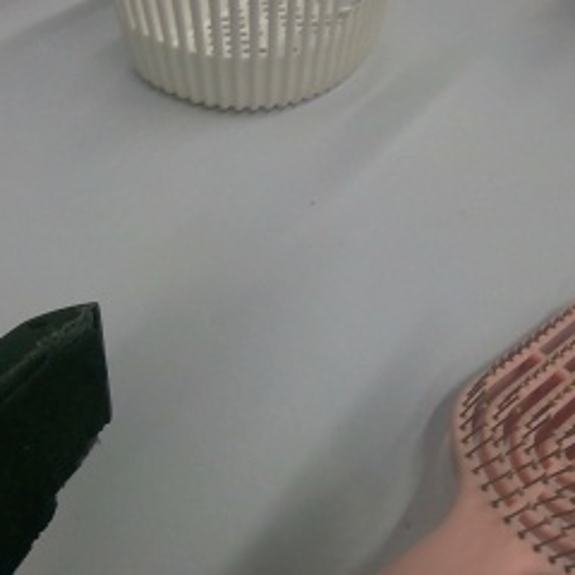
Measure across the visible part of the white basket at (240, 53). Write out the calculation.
Physical span ~ 11.7 cm
Edges: (132, 55), (365, 55)
Span in the image = 365 - 132 = 233 px
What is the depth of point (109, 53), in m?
0.277
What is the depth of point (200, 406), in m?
0.176
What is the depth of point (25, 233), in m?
0.209
